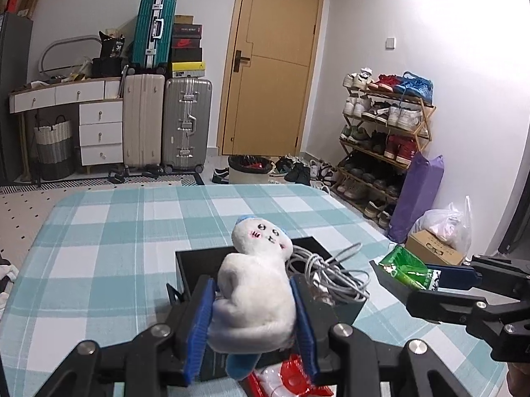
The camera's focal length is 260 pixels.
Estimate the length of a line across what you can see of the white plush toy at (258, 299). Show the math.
Actual size ≈ 3.2 cm
Edge pixels: (221, 293), (295, 306)
Apparent size = sqrt((295 - 221)^2 + (306 - 293)^2) = 75 px
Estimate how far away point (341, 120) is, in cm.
214.9
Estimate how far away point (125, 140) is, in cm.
164.8
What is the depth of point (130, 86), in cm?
146.5
